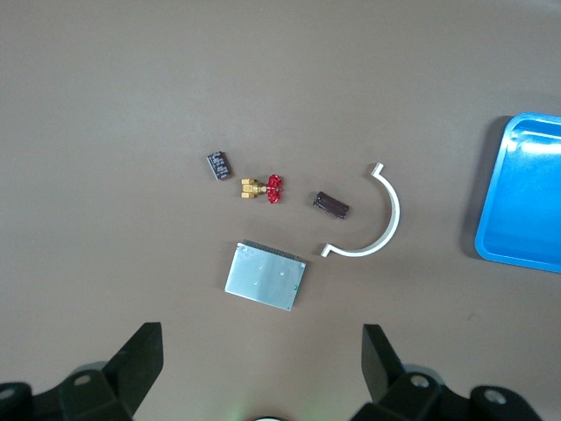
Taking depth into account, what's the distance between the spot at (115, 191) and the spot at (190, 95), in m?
~0.236 metres
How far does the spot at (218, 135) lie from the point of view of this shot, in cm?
~62.9 centimetres
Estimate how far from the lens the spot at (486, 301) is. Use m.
~0.655 metres
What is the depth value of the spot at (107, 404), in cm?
~8.9 centimetres
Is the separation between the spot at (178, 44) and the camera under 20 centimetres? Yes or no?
no
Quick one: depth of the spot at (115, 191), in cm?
~65.4 centimetres
